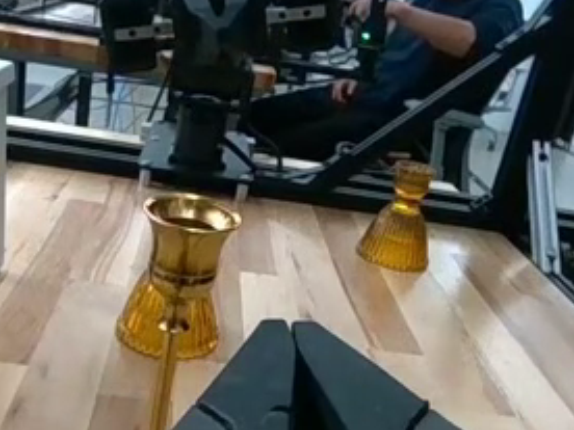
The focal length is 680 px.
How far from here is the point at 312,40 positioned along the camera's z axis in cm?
56.5

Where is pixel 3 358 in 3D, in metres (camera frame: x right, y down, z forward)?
(-0.172, 0.087, 0.392)

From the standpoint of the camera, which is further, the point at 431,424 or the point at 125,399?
the point at 125,399

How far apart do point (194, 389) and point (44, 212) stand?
284 millimetres

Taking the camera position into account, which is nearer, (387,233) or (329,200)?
(387,233)

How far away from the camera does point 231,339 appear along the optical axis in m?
0.47

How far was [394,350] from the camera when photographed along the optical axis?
0.50 metres

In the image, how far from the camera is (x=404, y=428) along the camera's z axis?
70 mm

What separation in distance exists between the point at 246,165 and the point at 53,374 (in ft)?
1.42

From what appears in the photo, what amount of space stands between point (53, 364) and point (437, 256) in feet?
1.42

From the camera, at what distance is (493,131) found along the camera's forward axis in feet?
2.63

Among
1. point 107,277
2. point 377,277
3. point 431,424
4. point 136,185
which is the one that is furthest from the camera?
point 136,185

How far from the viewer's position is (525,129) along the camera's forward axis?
0.78 m

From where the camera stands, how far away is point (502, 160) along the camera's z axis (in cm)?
80.0

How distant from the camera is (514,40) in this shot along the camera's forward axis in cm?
74.0

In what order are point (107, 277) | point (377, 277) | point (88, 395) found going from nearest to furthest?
1. point (88, 395)
2. point (107, 277)
3. point (377, 277)

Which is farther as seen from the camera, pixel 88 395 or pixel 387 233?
pixel 387 233

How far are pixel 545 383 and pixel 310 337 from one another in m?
0.46

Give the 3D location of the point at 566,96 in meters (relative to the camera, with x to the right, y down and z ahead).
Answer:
(0.303, -0.128, 0.766)

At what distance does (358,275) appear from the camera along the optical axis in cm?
61.9

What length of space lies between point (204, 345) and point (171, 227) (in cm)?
23.8

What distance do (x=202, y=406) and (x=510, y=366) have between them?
0.48 metres

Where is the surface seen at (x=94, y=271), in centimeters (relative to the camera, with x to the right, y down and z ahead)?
(-15.3, 4.4, 52.1)
